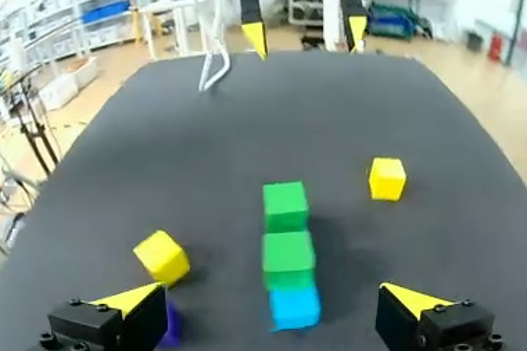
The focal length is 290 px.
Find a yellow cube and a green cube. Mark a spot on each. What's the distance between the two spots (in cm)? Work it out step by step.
Yellow cube: pixel (160, 254), depth ≈ 21.4 cm
Green cube: pixel (287, 210), depth ≈ 20.9 cm
Gap in the image plane ≈ 10.7 cm
Depth gap = 21.4 − 20.9 = 0.5 cm
Straight-line distance = √(gap in the image plane² + depth gap²) = √(10.7² + 0.5²) = 10.7 cm
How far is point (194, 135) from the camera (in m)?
0.383
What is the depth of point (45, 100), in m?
2.142
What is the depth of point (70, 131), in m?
1.907
